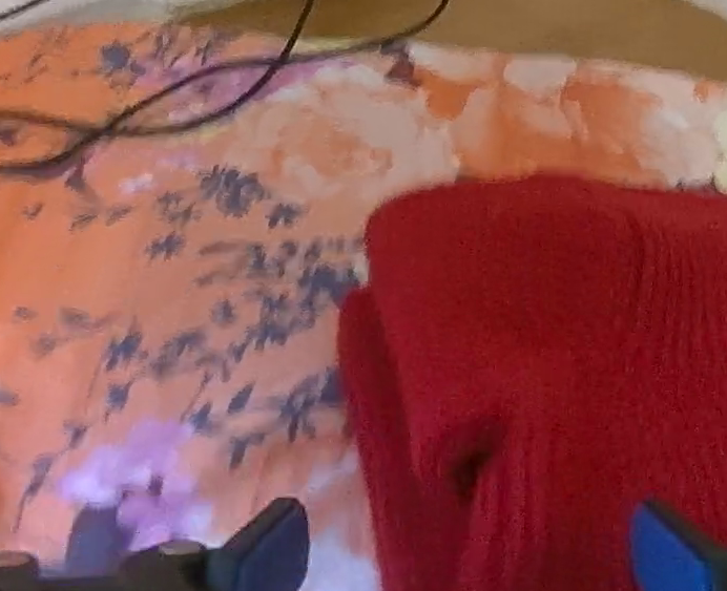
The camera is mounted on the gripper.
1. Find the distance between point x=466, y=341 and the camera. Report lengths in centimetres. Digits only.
21.5
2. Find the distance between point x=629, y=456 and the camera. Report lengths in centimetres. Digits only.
17.7
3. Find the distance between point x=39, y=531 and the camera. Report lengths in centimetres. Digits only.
24.4
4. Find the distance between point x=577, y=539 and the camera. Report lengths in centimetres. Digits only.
15.5
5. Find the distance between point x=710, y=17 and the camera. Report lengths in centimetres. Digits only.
61.2
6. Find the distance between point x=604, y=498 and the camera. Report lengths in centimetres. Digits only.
16.4
